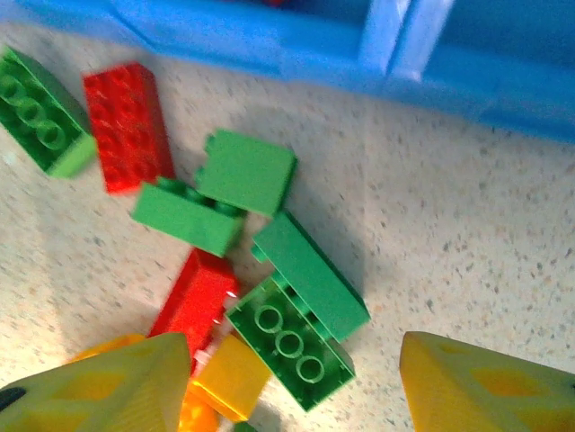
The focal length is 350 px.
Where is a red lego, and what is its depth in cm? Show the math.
Location: (124, 110)
Opposite edges: (94, 135), (163, 120)
Size in the image = sqrt((163 - 94)^2 + (135 - 120)^2) = 71 px
Real size ≈ 3.5 cm
Distance from the camera = focal length * real size / size in the image = 350 * 3.5 / 71 = 17.3 cm
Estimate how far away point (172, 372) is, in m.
0.082
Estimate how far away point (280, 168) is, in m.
0.160
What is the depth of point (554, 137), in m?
0.154
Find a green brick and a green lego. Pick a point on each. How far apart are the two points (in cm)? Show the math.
Green brick: pixel (171, 207), depth ≈ 16.6 cm
Green lego: pixel (45, 119), depth ≈ 18.1 cm
Offset across the image ≈ 8.5 cm
Depth offset = 18.1 - 16.6 = 1.5 cm
Distance = sqrt(offset across the image^2 + depth offset^2) = sqrt(8.5^2 + 1.5^2) = 8.6 cm
